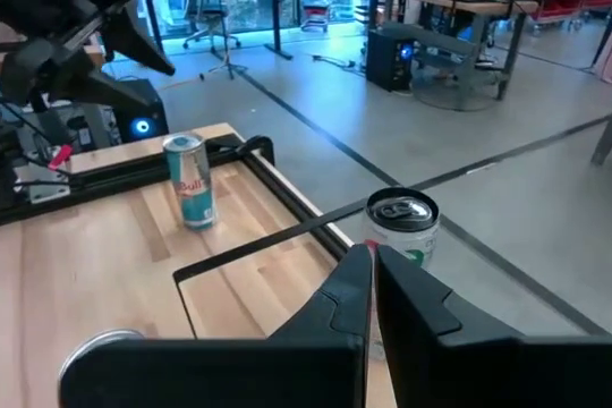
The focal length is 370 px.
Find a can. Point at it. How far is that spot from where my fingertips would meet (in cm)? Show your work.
Where the fingertips would meet: at (381, 264), depth ≈ 10.9 cm
Can: at (184, 146), depth ≈ 48.3 cm
Ahead = object depth - fingertip depth = 48.3 - 10.9 = 37.4 cm
Right of the fingertips ≈ -22.3 cm
Down from the fingertips ≈ -9.1 cm
Distance = √(ahead² + right² + down²) = √(37.4² + (-22.3)² + (-9.1)²) = 44.5 cm
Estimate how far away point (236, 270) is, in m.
0.486
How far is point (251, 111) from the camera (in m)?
3.035
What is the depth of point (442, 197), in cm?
209.3
